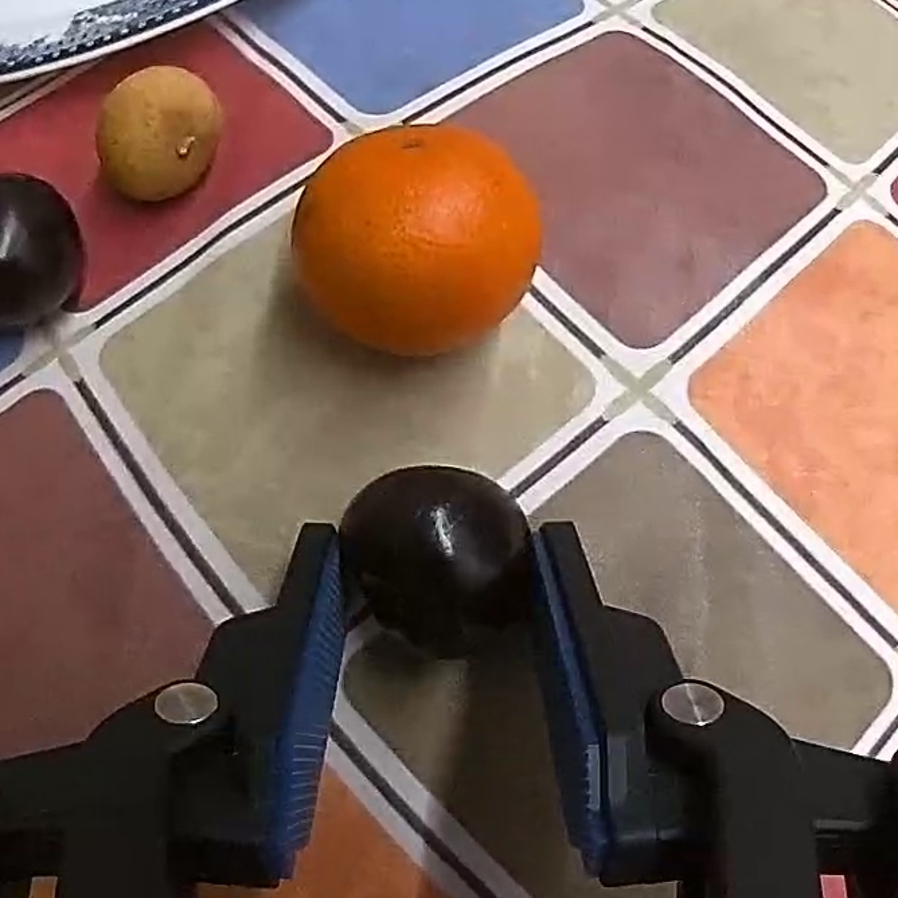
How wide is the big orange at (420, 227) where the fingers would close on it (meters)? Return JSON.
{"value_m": 0.040}
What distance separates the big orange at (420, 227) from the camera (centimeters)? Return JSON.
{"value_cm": 12.2}
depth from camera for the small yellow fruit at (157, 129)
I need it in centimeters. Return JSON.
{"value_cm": 15.0}
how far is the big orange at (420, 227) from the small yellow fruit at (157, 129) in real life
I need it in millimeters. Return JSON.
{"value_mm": 62}
